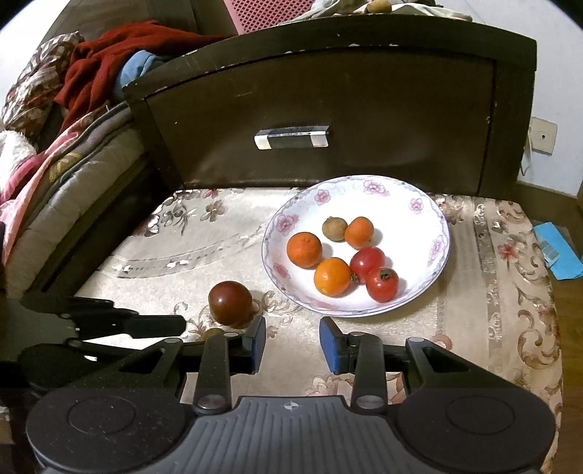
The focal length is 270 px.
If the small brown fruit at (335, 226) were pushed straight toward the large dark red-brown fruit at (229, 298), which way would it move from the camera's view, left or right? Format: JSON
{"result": "left"}
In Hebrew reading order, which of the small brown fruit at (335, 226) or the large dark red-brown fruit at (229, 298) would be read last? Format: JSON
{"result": "the large dark red-brown fruit"}
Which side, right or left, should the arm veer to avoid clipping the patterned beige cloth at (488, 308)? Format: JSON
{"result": "left"}
